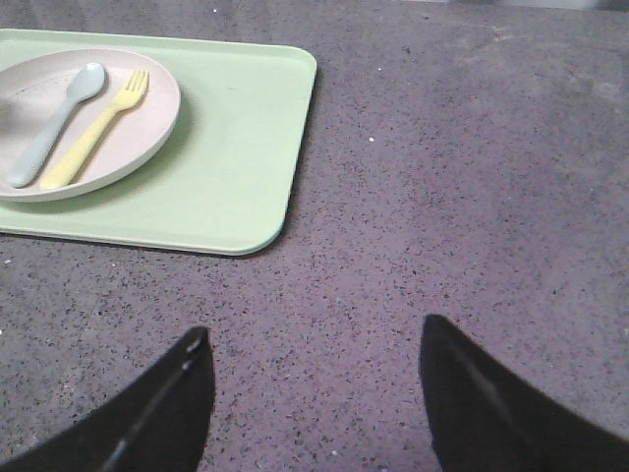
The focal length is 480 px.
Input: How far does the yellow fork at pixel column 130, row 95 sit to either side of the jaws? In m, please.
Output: That's 0.181 m left.
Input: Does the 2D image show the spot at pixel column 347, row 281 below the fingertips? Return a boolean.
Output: False.
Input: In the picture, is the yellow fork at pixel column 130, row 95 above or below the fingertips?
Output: In the picture, the yellow fork at pixel column 130, row 95 is above the fingertips.
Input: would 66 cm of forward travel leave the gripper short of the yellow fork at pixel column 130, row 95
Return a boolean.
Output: false
